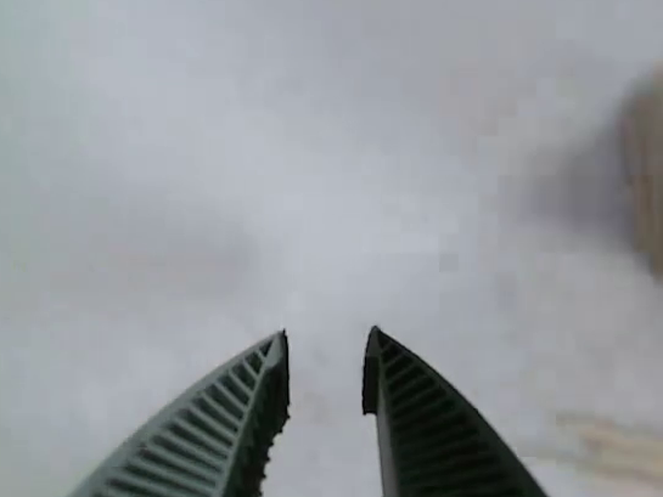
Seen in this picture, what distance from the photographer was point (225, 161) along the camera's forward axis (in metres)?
0.171

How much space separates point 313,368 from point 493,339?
0.196 feet

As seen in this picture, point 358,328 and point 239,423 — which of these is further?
point 358,328

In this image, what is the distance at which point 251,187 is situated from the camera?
0.173 m

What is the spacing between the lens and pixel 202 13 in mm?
162

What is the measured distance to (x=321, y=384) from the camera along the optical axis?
188 millimetres

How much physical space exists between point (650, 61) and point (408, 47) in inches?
2.74

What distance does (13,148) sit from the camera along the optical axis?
172mm

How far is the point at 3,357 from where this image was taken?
19.0cm

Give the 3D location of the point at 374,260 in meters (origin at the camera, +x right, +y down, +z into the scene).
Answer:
(0.014, 0.004, 0.177)

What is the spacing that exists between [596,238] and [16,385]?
0.200 meters

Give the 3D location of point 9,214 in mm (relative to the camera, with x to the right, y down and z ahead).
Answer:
(-105, -11, 177)

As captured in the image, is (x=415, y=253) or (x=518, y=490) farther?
(x=415, y=253)

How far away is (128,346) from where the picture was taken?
0.615 feet

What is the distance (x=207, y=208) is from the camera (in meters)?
0.174

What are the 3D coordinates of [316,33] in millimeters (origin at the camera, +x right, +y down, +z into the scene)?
(-4, -63, 162)

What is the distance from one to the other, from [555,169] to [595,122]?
1.7cm

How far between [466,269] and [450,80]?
0.189ft

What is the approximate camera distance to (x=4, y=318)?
186mm

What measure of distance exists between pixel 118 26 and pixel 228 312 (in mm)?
94

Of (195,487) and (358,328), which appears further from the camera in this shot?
(358,328)
